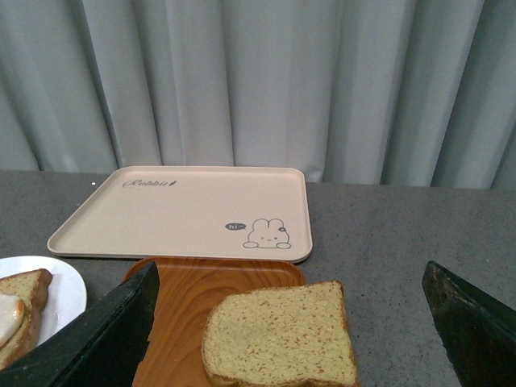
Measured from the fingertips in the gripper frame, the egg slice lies 25.9 centimetres left, 18.6 centimetres down and 14.8 centimetres forward.
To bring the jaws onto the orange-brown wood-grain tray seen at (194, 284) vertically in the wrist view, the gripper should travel 22.3 centimetres down.
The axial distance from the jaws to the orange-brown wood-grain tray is 21.4 centimetres.
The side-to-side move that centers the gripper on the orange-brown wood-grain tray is 8.8 centimetres left.
